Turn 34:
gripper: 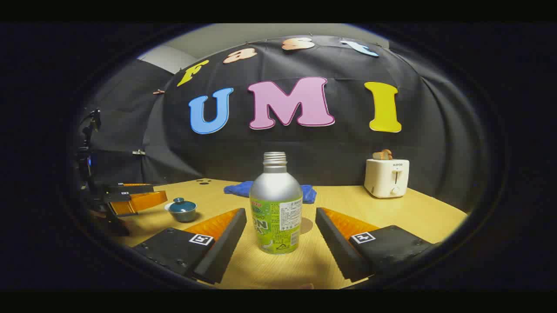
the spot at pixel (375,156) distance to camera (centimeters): 54.3
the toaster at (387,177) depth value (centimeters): 39.0
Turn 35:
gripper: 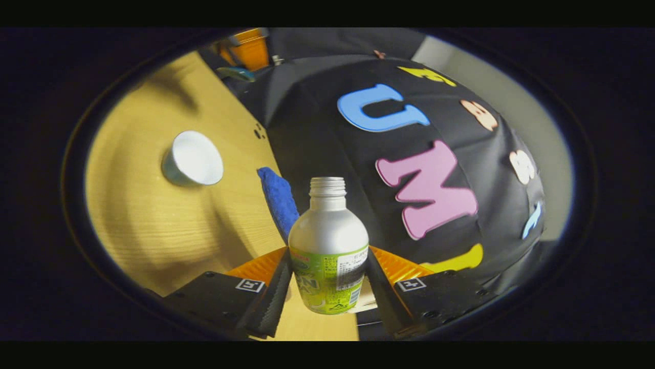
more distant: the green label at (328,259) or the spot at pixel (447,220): spot at pixel (447,220)
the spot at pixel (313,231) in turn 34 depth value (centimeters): 26.6
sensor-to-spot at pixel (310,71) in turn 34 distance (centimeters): 55.2
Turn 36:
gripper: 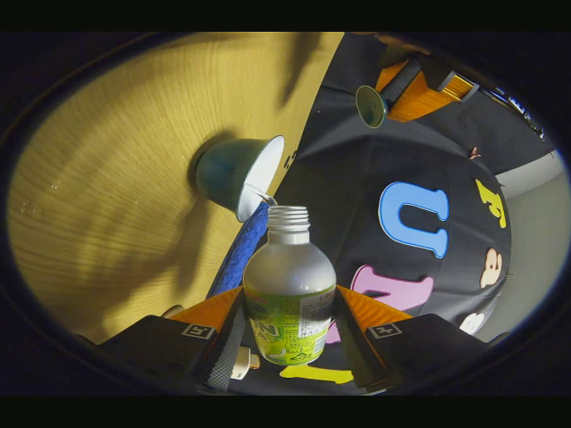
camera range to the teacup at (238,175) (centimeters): 10.0
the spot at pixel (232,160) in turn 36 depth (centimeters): 10.2
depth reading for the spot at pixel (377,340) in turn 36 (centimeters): 6.0
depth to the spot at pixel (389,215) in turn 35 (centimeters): 51.3
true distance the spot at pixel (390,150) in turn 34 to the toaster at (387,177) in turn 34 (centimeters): 26.4
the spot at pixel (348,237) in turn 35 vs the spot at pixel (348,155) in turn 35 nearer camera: spot at pixel (348,237) in turn 35
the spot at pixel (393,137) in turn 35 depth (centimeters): 52.3
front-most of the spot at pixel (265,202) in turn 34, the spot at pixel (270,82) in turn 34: spot at pixel (265,202) in turn 34
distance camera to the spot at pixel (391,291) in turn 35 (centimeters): 7.0
